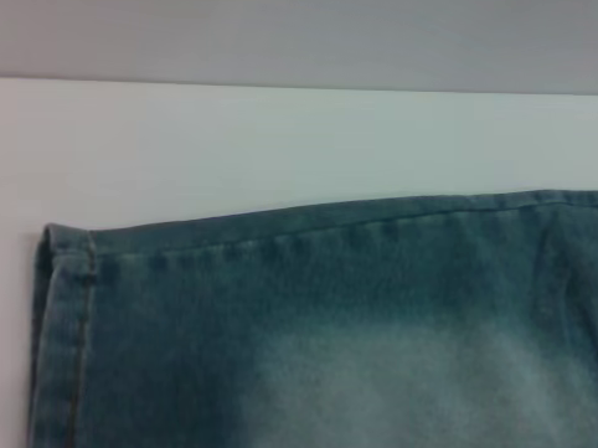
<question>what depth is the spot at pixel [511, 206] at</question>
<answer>425 mm</answer>
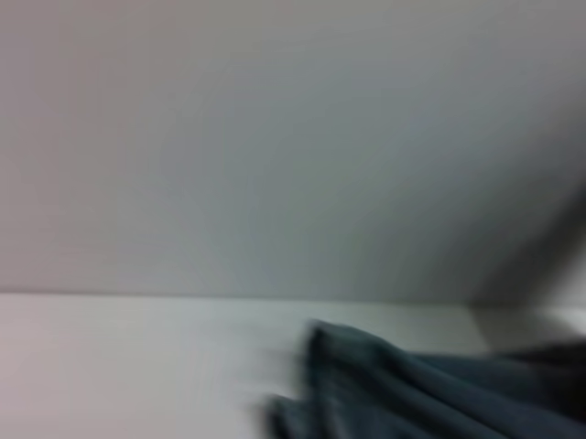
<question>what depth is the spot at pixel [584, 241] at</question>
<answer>443 mm</answer>
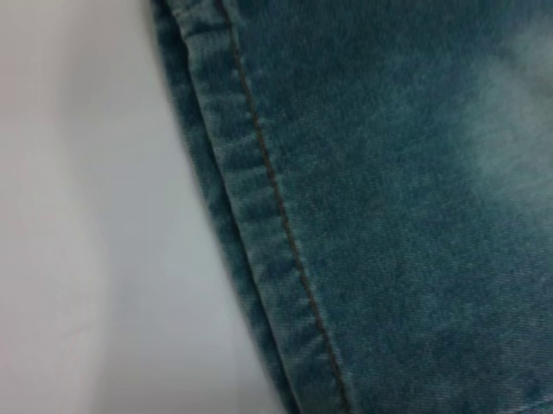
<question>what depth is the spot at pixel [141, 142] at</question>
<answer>190 mm</answer>
